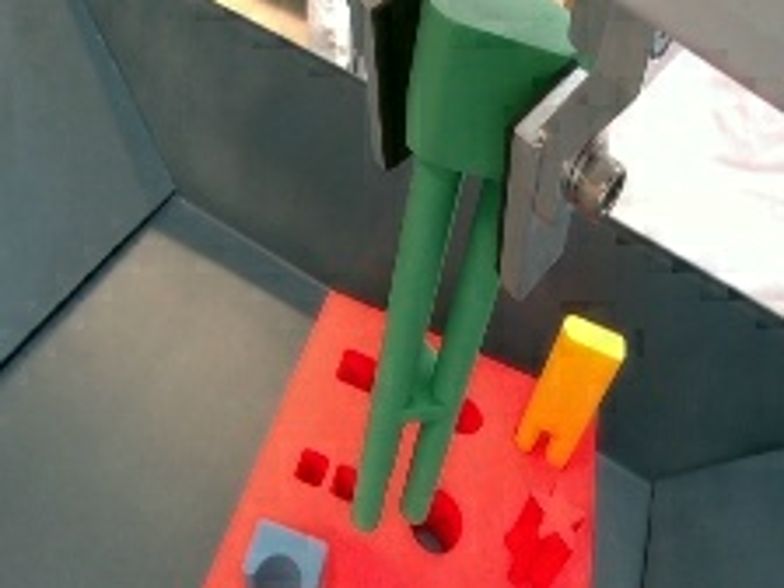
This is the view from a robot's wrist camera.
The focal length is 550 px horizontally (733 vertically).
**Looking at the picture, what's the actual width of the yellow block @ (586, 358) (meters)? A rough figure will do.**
0.04 m.

